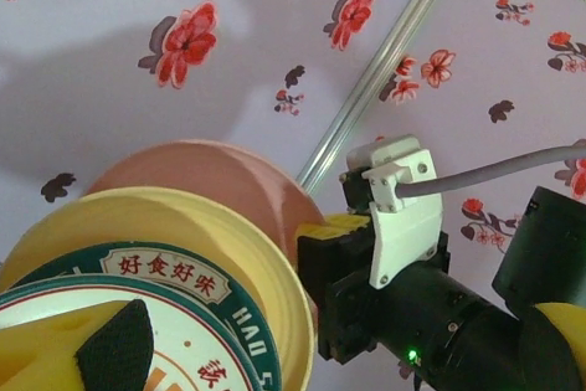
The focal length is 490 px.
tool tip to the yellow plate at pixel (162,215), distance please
It measures 23.0 cm.

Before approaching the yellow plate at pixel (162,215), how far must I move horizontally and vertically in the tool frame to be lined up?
Move the gripper 10.8 cm to the left and 11.2 cm down.

